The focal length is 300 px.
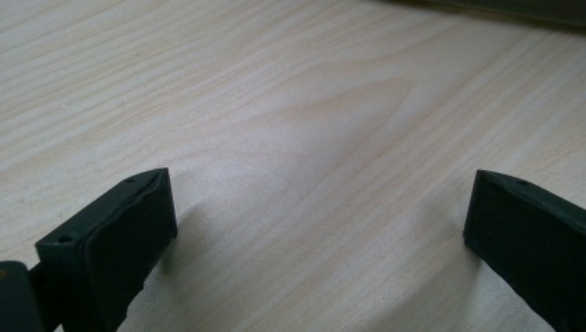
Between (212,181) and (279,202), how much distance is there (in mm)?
25

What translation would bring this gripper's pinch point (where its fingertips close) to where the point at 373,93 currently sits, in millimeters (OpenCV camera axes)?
(23, -37, 8)

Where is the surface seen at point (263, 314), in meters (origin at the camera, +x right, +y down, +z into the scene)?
(-0.009, 0.043, 0.087)

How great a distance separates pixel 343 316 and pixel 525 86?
11.7 centimetres

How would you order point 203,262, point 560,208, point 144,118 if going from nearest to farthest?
1. point 560,208
2. point 203,262
3. point 144,118

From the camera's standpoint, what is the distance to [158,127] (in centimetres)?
11.5

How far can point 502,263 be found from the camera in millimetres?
74

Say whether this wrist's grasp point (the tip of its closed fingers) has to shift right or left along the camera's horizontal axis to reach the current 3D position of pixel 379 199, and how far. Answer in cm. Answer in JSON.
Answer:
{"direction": "right", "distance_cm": 2.0}

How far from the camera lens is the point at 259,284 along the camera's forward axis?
9.1 cm

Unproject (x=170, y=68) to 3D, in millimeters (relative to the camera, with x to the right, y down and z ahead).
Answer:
(-52, -42, 128)

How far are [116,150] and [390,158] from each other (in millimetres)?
101

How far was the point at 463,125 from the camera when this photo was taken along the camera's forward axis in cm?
11.5

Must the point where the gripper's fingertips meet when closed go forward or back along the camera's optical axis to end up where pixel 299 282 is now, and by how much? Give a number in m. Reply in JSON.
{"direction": "back", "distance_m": 0.022}

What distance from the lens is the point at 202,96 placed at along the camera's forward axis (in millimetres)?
121

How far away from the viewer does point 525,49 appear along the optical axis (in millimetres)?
131

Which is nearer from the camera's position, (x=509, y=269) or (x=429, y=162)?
(x=509, y=269)

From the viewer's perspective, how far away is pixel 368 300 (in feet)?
0.29

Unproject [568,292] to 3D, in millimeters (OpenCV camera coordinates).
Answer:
(55, 25, 60)

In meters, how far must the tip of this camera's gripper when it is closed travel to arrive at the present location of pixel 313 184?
0.009

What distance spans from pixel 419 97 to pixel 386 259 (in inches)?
2.61

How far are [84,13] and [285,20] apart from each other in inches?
3.81

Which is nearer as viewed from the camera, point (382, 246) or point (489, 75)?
point (382, 246)

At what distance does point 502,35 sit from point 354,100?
0.260ft

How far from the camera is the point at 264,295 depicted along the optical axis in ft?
0.29

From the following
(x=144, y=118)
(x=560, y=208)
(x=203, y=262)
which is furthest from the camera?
(x=144, y=118)

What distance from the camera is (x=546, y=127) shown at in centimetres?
11.4

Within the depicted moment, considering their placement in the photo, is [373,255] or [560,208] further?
[373,255]
